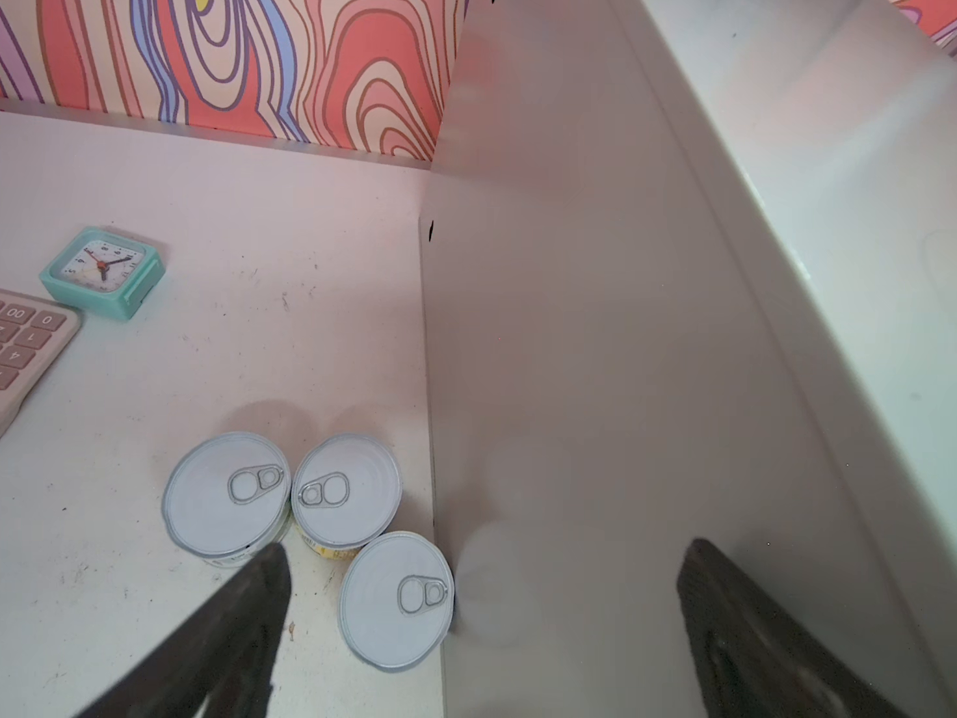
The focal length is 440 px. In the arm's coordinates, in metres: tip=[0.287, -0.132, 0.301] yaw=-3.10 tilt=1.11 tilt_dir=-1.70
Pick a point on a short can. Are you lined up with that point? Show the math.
Short can: pixel (396, 600)
Going straight down, the gripper lands at: (363, 626)
Offset right in the image ~ 0.020 m
Offset up in the image ~ 0.013 m
Image right, in the arm's axes = (cos(yaw), sin(yaw)) = (cos(-3.10), sin(-3.10)) = (-0.999, -0.042)
Image up, in the arm's axes = (-sin(yaw), cos(yaw)) = (0.042, -0.999)
Move = offset right * image right + offset up * image up = 0.020 * (-0.999, -0.042) + 0.013 * (0.042, -0.999) = (-0.019, -0.014) m
Target = tip + move = (0.287, -0.132) + (-0.019, -0.014) = (0.268, -0.146) m
Distance to move = sqrt((-0.019)**2 + (-0.014)**2) = 0.024 m
Lined up (within 0.02 m)? 0.024 >= 0.02, so no
